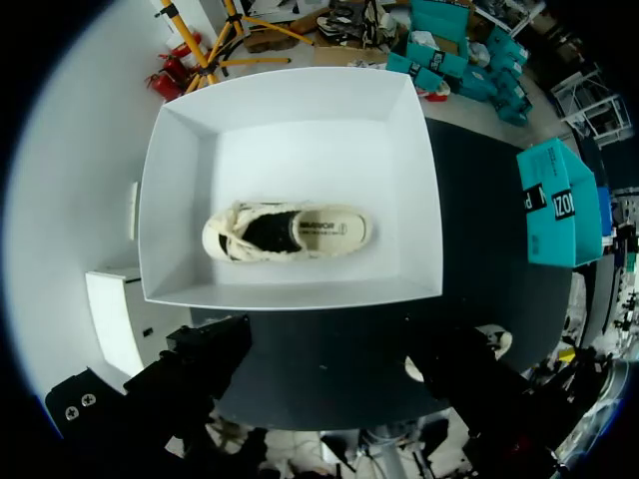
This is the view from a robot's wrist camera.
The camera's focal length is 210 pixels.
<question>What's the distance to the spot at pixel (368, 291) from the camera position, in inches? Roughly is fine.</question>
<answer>10 inches</answer>
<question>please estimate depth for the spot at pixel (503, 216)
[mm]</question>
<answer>348 millimetres</answer>
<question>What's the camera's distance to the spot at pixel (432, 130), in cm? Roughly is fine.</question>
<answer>34 centimetres</answer>
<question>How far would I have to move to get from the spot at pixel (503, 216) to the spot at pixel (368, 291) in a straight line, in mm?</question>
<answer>382 millimetres</answer>
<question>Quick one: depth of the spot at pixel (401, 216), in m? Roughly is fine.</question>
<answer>0.32 metres</answer>
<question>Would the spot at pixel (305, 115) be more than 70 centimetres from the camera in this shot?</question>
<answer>no</answer>
